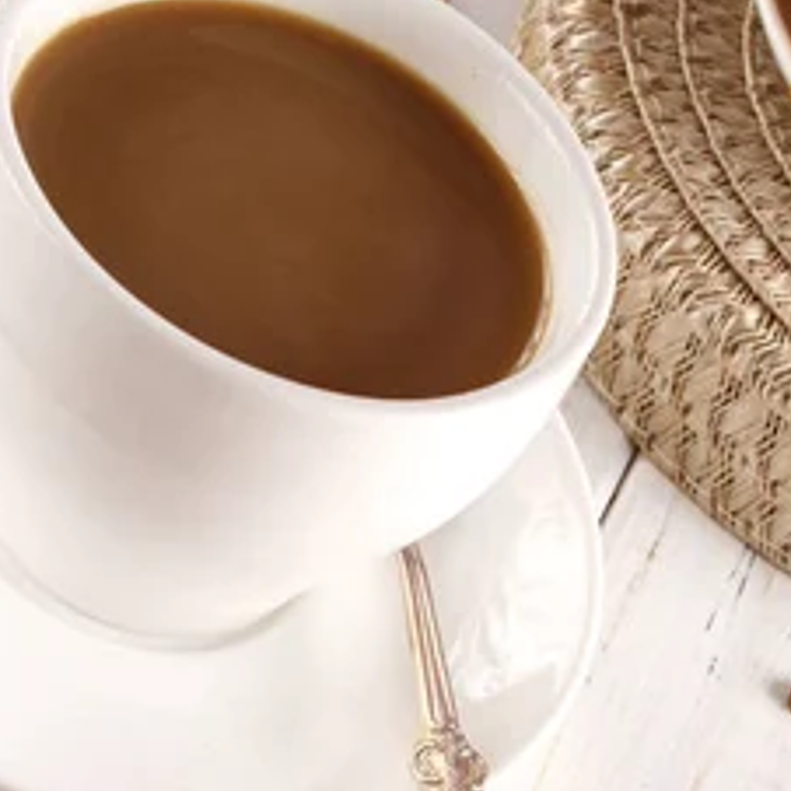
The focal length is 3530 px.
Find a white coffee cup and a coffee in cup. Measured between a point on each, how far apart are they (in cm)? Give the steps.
White coffee cup: pixel (169, 407), depth ≈ 45.4 cm
Coffee in cup: pixel (288, 194), depth ≈ 49.0 cm
Difference in the image plane ≈ 3.6 cm
Depth difference = 49.0 - 45.4 = 3.6 cm
Total distance = sqrt(difference in the image plane^2 + depth difference^2) = sqrt(3.6^2 + 3.6^2) = 5.1 cm
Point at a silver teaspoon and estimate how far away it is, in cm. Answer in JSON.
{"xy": [453, 778], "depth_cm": 49.8}
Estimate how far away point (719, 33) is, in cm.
62.5
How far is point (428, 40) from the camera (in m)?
0.501
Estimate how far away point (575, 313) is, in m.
0.482
